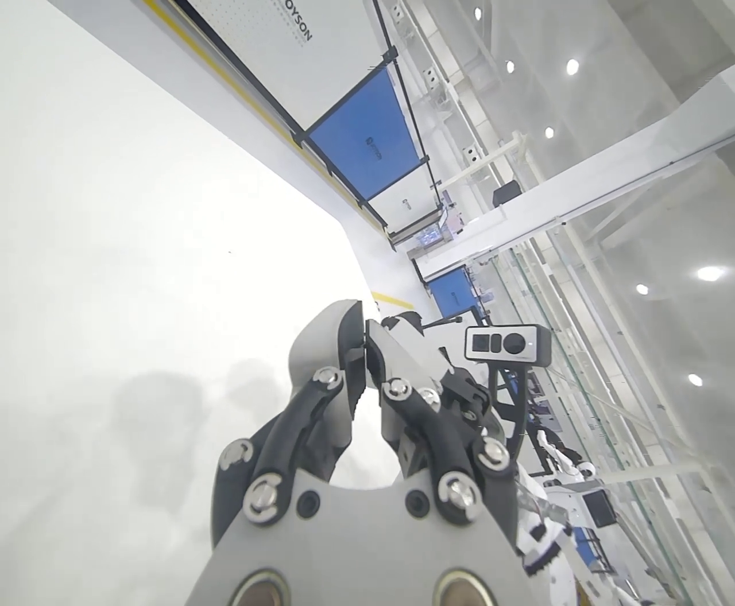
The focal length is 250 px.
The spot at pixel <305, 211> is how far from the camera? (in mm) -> Estimated at 503 mm.
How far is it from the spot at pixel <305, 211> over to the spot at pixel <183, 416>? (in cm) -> approx 41.2 cm
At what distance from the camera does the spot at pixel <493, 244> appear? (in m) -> It's roughly 2.938 m from the lens.
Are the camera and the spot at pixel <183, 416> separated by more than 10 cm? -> Yep
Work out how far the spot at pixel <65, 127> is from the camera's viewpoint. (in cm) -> It's roughly 19.2 cm from the lens.
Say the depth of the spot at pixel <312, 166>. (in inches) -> Approximately 69.5 in.
